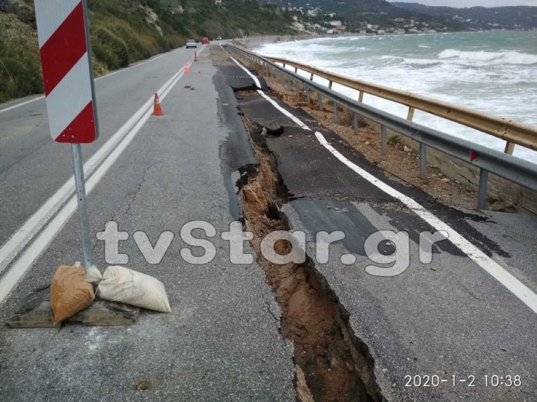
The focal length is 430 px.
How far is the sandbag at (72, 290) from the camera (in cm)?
273.6
